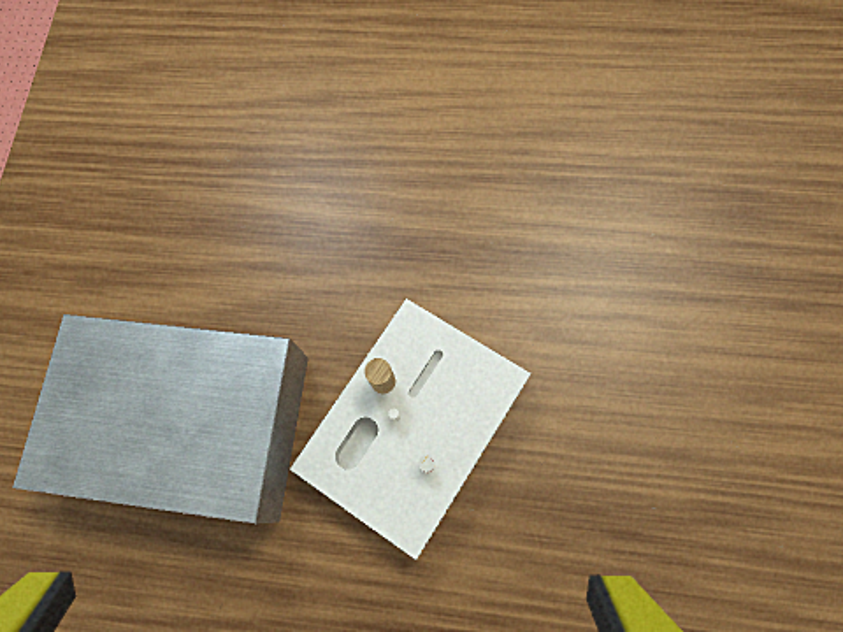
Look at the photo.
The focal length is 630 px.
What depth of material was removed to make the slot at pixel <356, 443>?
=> 1.6cm
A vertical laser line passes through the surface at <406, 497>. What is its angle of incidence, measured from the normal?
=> 0°
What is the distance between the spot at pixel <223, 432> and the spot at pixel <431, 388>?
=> 15.2cm
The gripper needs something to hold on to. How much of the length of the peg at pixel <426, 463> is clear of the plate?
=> 1.4cm
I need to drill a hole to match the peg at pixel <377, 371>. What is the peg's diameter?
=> 1.9cm
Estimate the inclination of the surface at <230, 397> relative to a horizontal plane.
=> 0°
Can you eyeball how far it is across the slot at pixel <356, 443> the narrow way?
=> 1.9cm
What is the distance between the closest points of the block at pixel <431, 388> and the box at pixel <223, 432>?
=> 0.7cm
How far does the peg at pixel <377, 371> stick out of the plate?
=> 3.7cm
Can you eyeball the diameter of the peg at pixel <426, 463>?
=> 1.1cm
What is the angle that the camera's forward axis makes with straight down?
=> 17°
